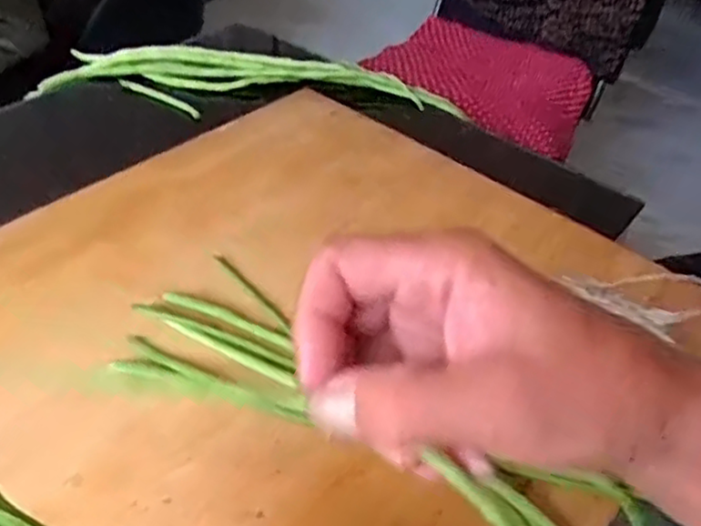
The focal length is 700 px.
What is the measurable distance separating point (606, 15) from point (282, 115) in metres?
0.77

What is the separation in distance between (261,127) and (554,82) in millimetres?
688

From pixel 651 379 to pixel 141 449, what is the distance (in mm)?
323

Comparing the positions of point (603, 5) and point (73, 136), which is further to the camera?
point (603, 5)

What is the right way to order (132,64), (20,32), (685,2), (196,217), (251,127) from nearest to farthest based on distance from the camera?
1. (196,217)
2. (251,127)
3. (132,64)
4. (20,32)
5. (685,2)

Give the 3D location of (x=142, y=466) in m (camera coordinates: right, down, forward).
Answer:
(-0.128, 0.125, 0.427)

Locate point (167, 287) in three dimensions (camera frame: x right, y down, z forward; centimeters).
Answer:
(-14.1, 1.9, 53.5)

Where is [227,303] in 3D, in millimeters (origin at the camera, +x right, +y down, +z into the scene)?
(-94, 31, 530)

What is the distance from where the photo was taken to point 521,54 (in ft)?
3.95

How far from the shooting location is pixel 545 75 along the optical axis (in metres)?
1.19

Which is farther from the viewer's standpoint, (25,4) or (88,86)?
(25,4)

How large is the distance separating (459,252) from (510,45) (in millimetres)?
1063

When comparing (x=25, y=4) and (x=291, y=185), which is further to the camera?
(x=25, y=4)

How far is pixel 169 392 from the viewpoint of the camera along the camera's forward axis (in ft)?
1.50

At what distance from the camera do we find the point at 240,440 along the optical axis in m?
0.43

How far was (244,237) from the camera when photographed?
22.44 inches

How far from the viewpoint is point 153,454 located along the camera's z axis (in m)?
0.43

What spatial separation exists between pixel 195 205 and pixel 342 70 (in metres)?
0.32

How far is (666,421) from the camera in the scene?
22.1 centimetres

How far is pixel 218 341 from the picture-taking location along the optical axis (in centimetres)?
49.4

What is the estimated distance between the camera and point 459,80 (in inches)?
50.03

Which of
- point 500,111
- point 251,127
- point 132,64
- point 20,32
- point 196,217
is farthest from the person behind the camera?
point 500,111

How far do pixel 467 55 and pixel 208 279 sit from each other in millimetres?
853
